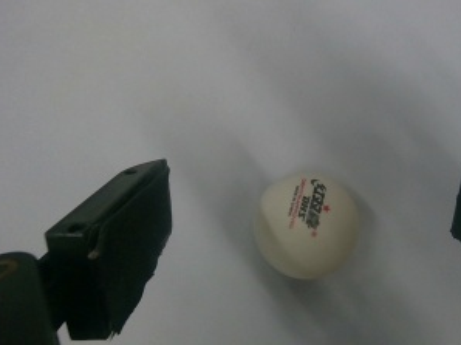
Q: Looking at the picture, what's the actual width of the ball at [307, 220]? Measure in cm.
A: Looks like 3.7cm.
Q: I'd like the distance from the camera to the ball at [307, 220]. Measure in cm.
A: It's about 11.0cm away.
